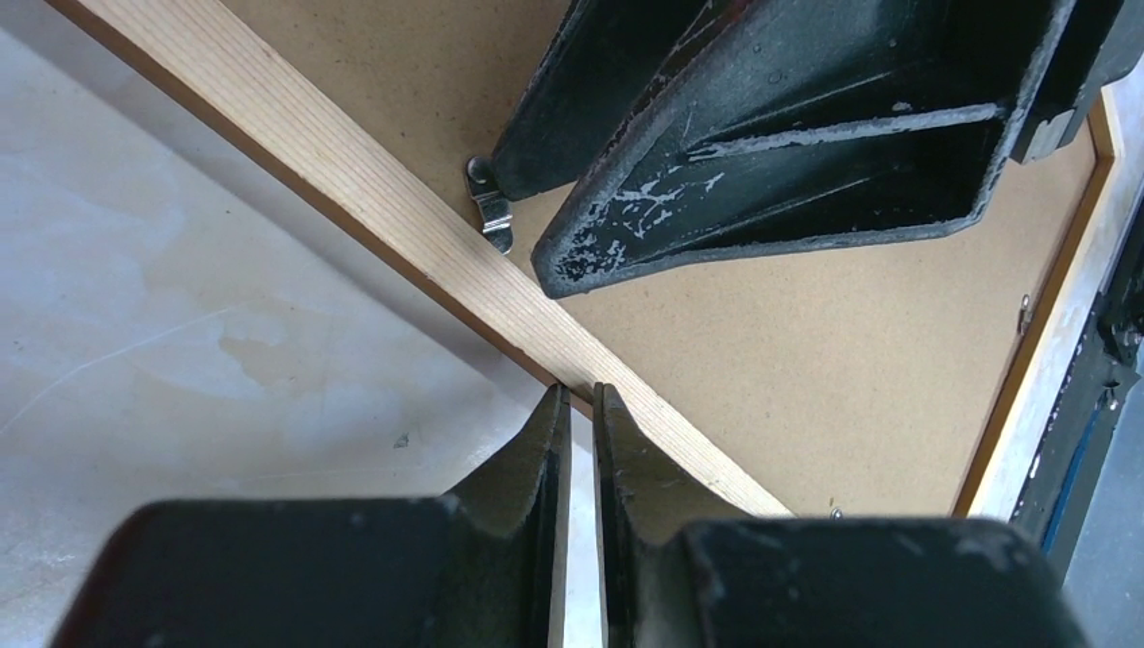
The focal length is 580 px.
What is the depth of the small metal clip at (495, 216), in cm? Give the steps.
Real size ~ 2.3 cm
Opposite edges: (475, 156), (507, 252)
Apparent size = sqrt((507 - 475)**2 + (252 - 156)**2) = 101 px
Depth = focal length * real size / apparent size = 580 * 2.3 / 101 = 13.2 cm
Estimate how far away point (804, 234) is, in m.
0.107
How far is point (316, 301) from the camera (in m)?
0.130
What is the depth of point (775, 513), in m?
0.073
